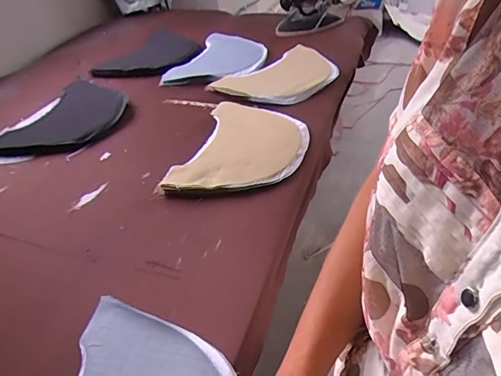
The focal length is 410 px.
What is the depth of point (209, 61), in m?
1.093
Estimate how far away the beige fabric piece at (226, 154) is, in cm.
75.7
